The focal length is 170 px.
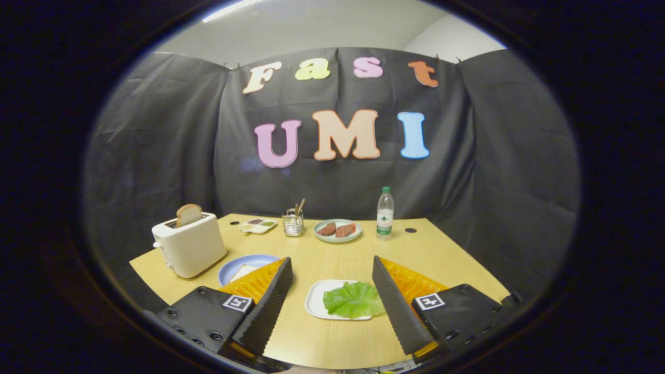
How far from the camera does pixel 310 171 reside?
0.965 metres

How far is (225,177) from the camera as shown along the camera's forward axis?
38.56 inches

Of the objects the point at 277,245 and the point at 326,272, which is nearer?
the point at 326,272

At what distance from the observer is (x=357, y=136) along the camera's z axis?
0.898 m

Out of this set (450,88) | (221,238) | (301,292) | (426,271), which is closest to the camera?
(301,292)

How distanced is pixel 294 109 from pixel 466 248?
1491 millimetres

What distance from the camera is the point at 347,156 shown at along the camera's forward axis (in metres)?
0.930

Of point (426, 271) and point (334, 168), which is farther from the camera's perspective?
point (334, 168)

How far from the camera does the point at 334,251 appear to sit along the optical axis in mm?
581

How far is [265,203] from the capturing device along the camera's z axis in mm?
1012

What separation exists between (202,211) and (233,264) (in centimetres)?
75.2

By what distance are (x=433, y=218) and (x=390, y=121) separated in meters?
0.703

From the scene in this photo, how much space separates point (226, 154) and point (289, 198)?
0.574m

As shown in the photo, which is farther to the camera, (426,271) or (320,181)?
(320,181)

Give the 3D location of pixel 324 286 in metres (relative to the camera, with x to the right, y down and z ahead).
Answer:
(-0.033, 0.267, 0.367)

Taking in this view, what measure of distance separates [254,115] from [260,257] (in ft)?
3.203

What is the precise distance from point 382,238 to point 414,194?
417 mm

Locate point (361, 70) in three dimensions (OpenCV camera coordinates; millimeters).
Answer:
(145, -890, 789)

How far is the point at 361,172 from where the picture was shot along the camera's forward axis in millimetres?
943

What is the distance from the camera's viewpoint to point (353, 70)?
795mm

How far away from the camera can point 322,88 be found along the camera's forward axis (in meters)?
0.841

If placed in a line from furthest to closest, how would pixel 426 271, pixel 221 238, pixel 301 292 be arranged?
pixel 221 238 > pixel 426 271 > pixel 301 292

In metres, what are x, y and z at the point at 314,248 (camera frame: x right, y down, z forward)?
(-0.089, 0.235, 0.610)
